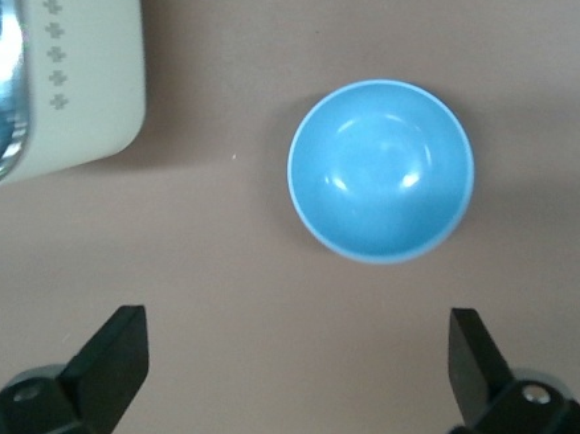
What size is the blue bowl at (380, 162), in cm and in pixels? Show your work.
Real size ≈ 13.9 cm
Edge pixels: (288, 171), (473, 171)
Size in pixels = 473 - 288 = 185 px
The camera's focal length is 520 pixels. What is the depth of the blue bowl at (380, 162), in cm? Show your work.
Distance = focal length * real size / size in pixels = 520 * 13.9 / 185 = 39.1 cm
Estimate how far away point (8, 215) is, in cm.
44.8
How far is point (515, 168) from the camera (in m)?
0.43
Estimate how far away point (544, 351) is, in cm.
44.4
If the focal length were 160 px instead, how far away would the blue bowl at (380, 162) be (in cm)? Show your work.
Distance = focal length * real size / size in pixels = 160 * 13.9 / 185 = 12.0 cm
